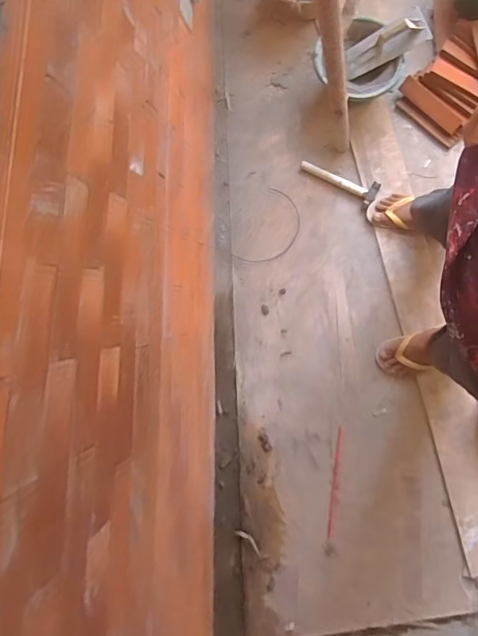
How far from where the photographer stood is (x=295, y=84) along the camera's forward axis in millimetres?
1344

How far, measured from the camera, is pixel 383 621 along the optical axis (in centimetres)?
135.3

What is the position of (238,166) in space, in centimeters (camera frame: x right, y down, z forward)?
(0.0, -49.0, 139.5)

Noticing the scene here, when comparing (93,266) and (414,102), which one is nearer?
(93,266)

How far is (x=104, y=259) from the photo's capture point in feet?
2.524

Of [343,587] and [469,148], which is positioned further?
[343,587]

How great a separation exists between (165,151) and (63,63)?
1.273 ft

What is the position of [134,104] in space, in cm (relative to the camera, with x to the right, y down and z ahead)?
(-19.2, -40.4, 82.6)

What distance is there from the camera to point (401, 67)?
110.0 centimetres

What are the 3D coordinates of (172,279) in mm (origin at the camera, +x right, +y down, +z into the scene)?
(-133, -109, 1075)

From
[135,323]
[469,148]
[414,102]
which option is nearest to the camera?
[469,148]

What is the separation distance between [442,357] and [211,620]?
965 mm

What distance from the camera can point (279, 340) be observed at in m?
1.393

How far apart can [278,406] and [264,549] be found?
1.109ft

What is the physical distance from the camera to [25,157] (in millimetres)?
548

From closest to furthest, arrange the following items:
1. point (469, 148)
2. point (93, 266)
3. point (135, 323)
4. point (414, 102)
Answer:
1. point (469, 148)
2. point (93, 266)
3. point (135, 323)
4. point (414, 102)

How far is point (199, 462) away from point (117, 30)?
1109 mm

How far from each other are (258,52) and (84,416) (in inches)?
47.00

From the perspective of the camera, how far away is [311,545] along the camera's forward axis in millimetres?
1393

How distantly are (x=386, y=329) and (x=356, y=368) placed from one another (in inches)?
5.73

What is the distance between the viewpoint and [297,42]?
131.4 centimetres

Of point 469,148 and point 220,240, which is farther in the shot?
point 220,240

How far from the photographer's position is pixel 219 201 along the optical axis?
4.600 feet
